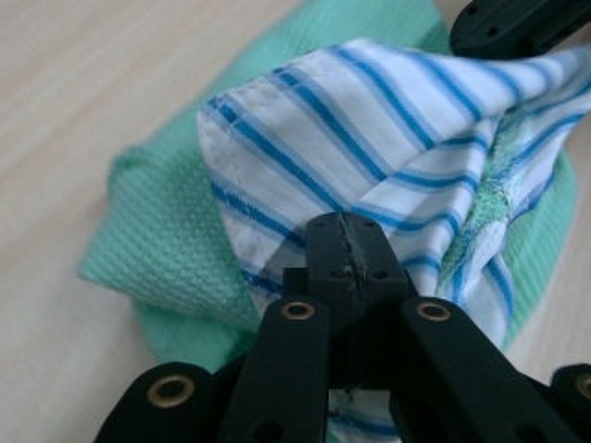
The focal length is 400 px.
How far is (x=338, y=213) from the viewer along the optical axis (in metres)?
0.100

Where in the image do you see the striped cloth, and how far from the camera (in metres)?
(357,155), 0.100 metres

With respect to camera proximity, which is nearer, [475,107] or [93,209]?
[475,107]

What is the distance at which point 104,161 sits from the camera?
144 mm

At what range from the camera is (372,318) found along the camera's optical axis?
7.6 centimetres

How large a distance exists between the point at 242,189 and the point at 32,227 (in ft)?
0.268

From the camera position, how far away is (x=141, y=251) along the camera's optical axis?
9.3 cm

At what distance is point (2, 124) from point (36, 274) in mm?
58

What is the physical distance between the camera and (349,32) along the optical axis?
16.8 centimetres

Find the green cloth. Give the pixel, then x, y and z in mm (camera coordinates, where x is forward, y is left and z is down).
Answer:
[163, 250], at (101, 33, 7)

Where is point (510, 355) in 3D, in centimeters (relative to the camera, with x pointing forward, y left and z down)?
(13.4, -7.3, 4.6)

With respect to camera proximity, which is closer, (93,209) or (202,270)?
(202,270)

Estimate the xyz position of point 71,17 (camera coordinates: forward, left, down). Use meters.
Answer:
(0.166, 0.092, -0.084)

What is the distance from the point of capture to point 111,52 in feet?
0.530

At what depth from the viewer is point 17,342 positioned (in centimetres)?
11.9

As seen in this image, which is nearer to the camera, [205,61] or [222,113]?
[222,113]

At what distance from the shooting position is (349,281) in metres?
0.077
